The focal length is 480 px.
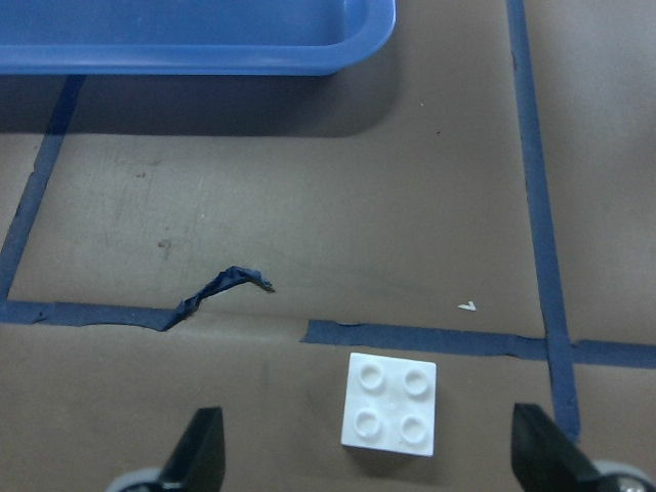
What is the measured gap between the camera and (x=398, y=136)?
0.238 metres

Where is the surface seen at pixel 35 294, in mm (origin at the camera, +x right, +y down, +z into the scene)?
(-127, 21, 205)

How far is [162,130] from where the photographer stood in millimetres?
239

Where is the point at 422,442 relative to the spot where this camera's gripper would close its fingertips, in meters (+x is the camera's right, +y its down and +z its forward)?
(0.020, 0.010, 0.003)

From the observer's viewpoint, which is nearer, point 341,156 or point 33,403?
point 33,403

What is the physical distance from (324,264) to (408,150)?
2.88 inches

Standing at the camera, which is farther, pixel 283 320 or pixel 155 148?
pixel 155 148

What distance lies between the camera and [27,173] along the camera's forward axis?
0.230 meters

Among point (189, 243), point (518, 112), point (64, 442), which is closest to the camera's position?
point (64, 442)

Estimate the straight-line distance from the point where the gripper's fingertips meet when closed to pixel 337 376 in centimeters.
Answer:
3.3

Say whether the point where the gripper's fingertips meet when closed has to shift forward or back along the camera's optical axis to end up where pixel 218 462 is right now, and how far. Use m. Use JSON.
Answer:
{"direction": "back", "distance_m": 0.019}

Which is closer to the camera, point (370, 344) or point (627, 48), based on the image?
point (370, 344)

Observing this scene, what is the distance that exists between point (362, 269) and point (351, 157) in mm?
58

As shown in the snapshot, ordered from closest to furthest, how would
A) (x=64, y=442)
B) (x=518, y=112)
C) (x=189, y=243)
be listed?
(x=64, y=442) < (x=189, y=243) < (x=518, y=112)

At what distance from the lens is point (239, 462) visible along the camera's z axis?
178 mm

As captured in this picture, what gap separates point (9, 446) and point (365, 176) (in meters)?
0.184

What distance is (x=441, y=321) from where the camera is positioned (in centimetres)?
20.0

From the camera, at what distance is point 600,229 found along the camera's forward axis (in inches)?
8.53

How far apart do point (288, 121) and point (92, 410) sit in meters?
0.156

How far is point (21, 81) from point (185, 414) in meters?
0.199

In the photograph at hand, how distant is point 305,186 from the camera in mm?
226

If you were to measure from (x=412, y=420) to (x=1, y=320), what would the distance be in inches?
6.84

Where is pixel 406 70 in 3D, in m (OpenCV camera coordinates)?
(0.041, -0.094, 0.255)

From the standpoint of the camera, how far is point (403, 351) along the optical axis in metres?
0.195

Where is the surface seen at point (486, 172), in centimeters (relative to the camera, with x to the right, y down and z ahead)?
(7.5, -3.5, 22.9)

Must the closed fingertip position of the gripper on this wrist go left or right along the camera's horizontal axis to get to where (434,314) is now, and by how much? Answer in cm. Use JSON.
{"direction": "right", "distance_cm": 3.2}

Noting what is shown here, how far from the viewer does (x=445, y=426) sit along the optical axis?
0.602ft
